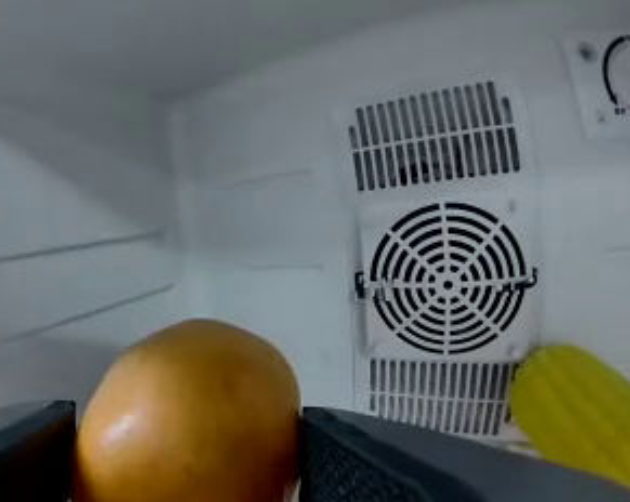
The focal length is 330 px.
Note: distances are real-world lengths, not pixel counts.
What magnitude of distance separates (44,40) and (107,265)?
12.7cm

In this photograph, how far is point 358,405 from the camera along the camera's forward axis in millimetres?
211

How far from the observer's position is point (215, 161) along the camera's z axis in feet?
0.697

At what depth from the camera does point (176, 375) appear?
2.90 inches

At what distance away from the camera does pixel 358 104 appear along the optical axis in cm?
18.3

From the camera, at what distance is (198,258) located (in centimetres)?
22.7

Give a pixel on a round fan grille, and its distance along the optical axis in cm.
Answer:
(447,280), 17.7 cm

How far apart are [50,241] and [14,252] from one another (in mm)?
22

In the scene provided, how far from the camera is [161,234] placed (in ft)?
0.682

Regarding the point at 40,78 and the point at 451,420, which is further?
the point at 451,420

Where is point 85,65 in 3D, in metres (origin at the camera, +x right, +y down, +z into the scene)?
(-0.106, -0.097, 0.122)

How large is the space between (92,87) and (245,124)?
98 millimetres

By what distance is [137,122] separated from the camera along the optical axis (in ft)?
0.598

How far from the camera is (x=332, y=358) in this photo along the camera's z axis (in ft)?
0.695

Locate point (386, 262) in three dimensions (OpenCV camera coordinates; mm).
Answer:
(39, 6, 187)

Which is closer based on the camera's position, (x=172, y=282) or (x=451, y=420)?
(x=451, y=420)

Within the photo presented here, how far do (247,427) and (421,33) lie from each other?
7.62 inches

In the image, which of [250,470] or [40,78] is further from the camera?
[40,78]
